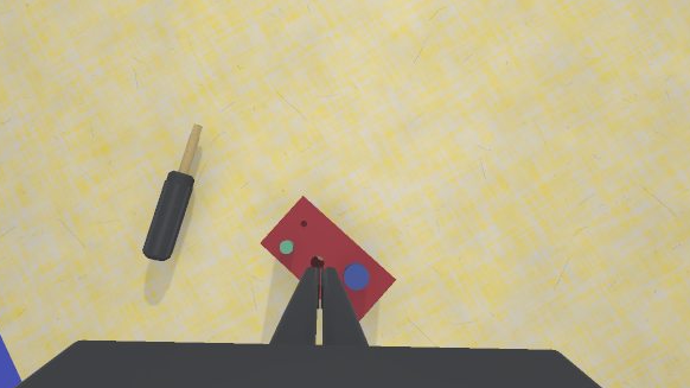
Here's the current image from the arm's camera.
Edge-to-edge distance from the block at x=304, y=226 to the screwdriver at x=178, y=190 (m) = 0.083
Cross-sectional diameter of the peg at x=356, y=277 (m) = 0.016
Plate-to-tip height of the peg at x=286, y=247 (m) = 0.007
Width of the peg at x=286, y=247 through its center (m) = 0.009
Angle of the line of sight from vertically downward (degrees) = 7
